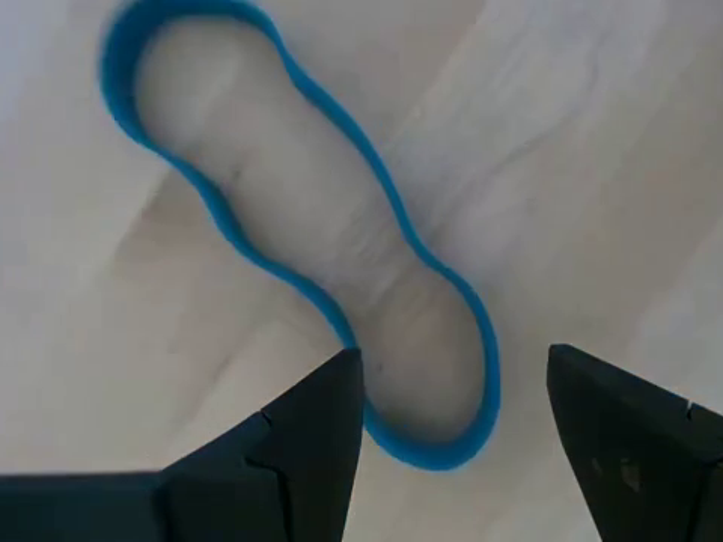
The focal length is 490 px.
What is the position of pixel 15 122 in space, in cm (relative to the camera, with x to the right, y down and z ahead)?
(-10.1, -4.4, 15.4)

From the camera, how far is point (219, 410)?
0.15 meters

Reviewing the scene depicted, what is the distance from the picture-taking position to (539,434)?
143 mm

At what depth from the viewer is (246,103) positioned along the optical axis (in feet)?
0.48

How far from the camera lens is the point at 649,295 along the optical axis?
0.14 m

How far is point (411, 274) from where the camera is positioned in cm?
14.5

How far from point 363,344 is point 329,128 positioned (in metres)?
0.07

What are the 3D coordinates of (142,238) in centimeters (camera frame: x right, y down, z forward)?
(-6.5, -1.0, 15.1)

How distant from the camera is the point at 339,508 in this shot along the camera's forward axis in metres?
0.09

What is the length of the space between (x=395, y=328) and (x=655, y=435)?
0.289 ft

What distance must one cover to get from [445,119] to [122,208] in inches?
3.91

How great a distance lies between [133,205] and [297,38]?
69 mm

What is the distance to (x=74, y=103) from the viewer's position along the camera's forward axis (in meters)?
0.15

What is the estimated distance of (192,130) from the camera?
0.15m

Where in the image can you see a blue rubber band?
(298,240)
